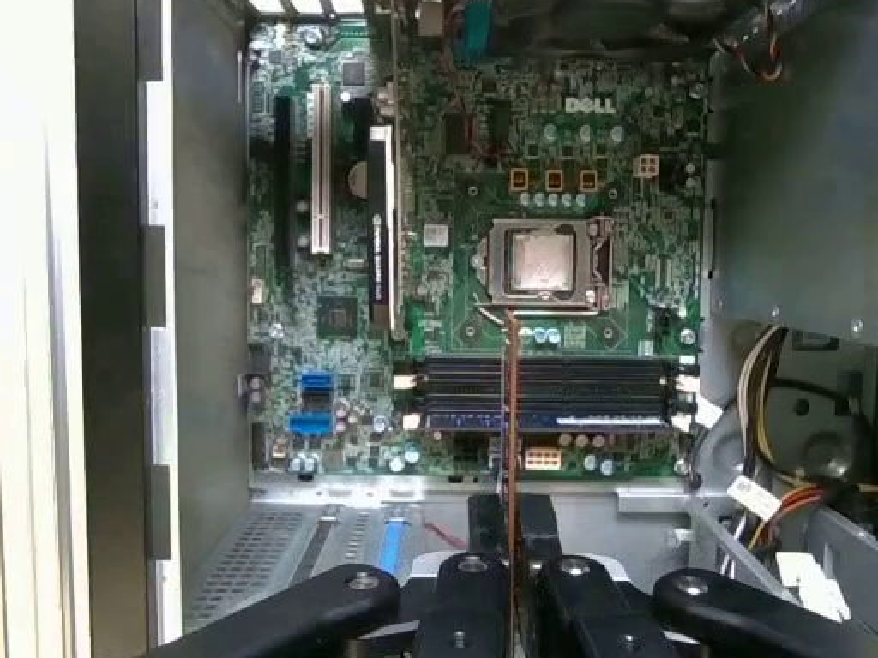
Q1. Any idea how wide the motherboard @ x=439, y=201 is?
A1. 245 mm.

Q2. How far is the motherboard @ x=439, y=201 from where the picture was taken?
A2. 367 mm.

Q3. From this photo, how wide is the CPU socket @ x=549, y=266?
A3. 48 mm.

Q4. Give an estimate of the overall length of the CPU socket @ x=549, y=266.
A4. 75 mm.

